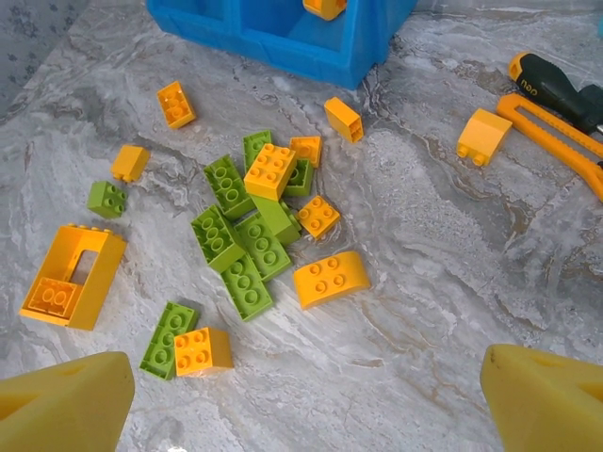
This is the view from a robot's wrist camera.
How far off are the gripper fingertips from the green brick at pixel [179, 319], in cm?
27.8
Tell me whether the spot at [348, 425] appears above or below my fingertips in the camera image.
below
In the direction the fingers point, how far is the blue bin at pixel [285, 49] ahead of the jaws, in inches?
13.8
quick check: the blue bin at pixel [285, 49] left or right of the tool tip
left
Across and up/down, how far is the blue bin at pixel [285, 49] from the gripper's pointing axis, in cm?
1.7 to the left, then 7.6 up
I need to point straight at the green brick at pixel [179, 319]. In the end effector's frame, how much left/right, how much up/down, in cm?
11.5 to the left, then 15.2 down
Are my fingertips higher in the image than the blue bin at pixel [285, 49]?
no
